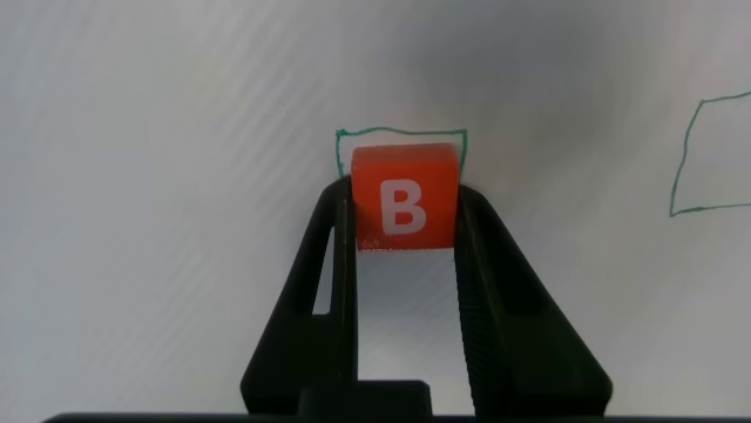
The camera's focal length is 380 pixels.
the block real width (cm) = 3
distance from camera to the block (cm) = 11
